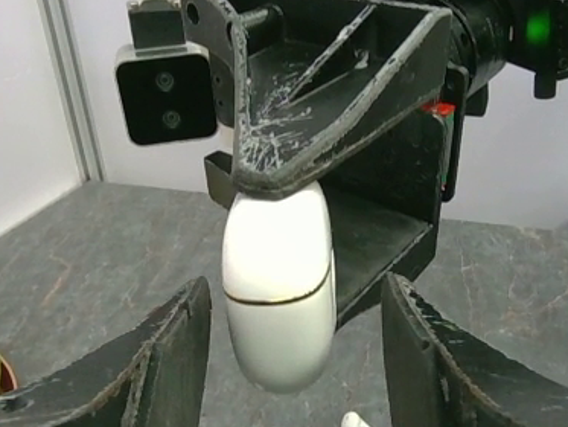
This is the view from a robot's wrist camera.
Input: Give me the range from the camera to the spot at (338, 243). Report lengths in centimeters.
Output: 19.1 cm
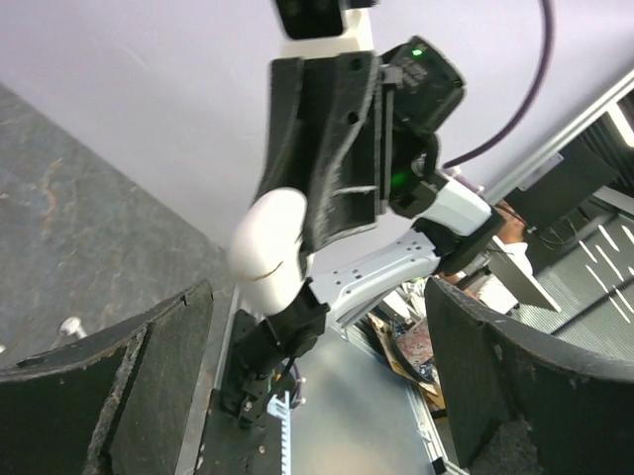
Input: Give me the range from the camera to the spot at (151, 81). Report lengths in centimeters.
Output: 66.1 cm
